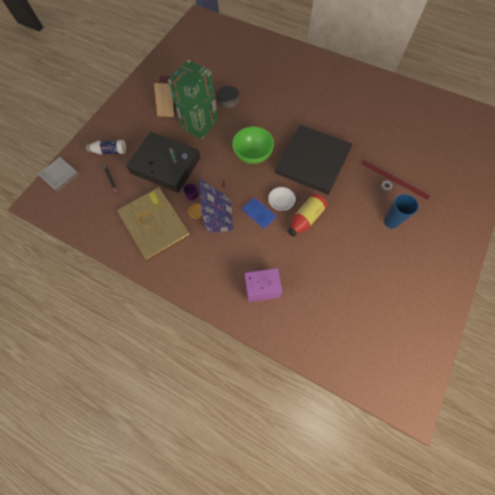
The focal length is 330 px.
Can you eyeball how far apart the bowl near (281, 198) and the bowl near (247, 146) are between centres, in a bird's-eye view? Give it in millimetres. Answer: 215
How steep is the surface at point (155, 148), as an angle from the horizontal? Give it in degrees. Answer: 0
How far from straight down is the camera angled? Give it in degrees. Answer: 22
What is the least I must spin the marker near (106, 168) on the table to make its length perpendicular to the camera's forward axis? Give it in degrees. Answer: 62
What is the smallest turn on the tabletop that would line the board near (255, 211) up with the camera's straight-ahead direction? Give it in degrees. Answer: 42
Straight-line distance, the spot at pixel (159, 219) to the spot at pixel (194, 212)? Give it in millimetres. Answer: 116
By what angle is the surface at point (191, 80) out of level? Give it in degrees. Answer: 0
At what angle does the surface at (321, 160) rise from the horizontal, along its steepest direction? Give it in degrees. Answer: 0
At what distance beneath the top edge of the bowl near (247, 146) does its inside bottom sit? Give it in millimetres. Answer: 60
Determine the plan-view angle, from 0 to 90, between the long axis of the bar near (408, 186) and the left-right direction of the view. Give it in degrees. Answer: 36
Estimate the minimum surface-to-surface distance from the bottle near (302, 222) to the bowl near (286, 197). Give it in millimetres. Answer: 28
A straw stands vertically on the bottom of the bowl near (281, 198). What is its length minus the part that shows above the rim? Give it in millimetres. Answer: 20
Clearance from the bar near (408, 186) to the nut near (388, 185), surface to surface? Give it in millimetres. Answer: 21
